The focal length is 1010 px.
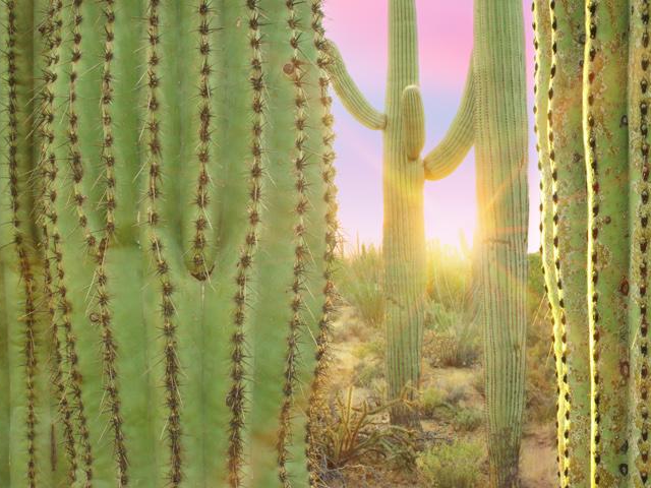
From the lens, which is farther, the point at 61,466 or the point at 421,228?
the point at 421,228

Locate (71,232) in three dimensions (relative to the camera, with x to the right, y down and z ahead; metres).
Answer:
(-0.59, -0.03, 2.36)

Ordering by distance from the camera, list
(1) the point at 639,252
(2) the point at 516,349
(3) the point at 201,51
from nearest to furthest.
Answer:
(1) the point at 639,252 → (3) the point at 201,51 → (2) the point at 516,349

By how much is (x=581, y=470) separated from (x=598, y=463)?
158 mm

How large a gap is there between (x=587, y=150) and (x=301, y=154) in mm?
678

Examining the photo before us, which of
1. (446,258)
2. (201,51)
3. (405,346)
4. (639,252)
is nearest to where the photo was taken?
(639,252)

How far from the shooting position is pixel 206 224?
7.53ft

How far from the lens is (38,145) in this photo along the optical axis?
2.74 m

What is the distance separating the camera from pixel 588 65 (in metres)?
2.06

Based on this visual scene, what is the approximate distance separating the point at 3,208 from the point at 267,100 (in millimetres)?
866

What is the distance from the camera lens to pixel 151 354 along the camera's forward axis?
2334 mm

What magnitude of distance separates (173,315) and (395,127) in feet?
23.5

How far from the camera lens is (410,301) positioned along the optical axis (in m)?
8.94

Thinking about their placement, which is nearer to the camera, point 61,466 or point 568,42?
point 568,42

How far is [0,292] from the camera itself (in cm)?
289

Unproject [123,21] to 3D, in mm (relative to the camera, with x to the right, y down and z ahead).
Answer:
(-473, -520, 2368)

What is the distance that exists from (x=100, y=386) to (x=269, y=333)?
42cm

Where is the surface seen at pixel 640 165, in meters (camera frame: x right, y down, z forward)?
(0.61, -0.15, 1.97)

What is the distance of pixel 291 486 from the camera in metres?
2.53

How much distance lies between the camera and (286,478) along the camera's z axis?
2.51m

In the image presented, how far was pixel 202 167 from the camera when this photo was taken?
228 cm

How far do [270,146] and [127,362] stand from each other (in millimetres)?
601

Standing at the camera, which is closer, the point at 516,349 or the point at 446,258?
the point at 516,349
